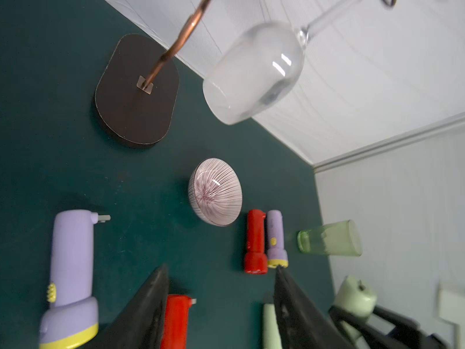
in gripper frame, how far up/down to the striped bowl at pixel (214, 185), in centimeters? 11.4 cm down
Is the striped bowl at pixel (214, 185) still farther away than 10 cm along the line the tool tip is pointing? Yes
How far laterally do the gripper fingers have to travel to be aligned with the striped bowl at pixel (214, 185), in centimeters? 1.5 cm to the left
